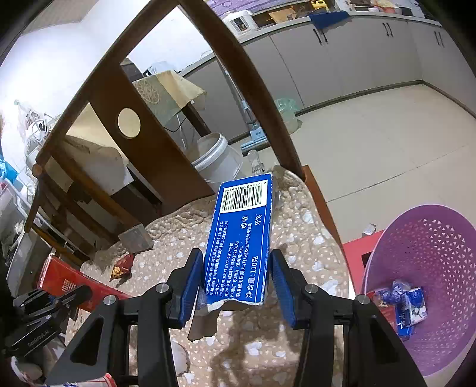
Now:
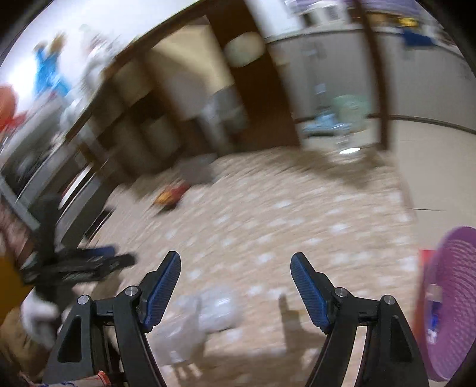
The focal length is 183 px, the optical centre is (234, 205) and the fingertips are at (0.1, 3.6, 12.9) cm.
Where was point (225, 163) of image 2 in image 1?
[154, 229]
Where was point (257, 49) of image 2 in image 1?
[137, 119]
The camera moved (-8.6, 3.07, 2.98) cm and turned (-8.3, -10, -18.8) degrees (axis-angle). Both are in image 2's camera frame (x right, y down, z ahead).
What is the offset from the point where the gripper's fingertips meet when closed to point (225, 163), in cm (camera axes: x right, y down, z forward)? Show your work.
Same point in image 1: (154, 229)
Lens distortion: too large to triangulate
Depth by eye ≈ 36.5 cm
Right of the camera = (x - centre x) * depth / focal length = (225 - 234) * 36.5 / 183 = -1.8 cm
Down from the camera = (y - centre y) * depth / focal length = (163 - 205) * 36.5 / 183 = -8.4 cm
From the fingertips = (right, down, depth) - fingertips = (-1.8, -8.4, 36.5) - (0.1, 3.6, 12.9) = (-1.9, -12.0, 23.6) cm
Between the fingers? no
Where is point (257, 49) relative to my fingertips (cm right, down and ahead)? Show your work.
Same point in image 1: (137, 119)
Lens distortion: too large to triangulate
Depth by eye ≈ 19.0 cm
Right of the camera ≈ 3.3 cm
Down from the camera ≈ -22.1 cm
From the fingertips = (right, down, depth) - fingertips = (3.3, -22.1, 19.0) - (0.1, 3.6, 12.9) = (3.2, -25.7, 6.1) cm
Between the fingers? no
